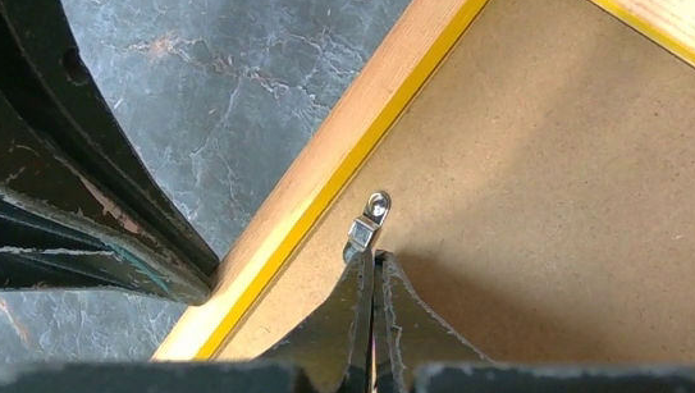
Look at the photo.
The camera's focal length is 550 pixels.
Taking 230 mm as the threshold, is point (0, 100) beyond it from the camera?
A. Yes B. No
B.
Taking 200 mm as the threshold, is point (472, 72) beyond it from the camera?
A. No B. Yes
A.
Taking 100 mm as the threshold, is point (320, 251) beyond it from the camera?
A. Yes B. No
A.
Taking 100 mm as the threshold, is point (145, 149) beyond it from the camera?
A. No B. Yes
B.
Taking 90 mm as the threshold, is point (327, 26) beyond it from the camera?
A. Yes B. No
A.
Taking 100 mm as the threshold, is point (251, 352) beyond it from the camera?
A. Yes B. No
A.
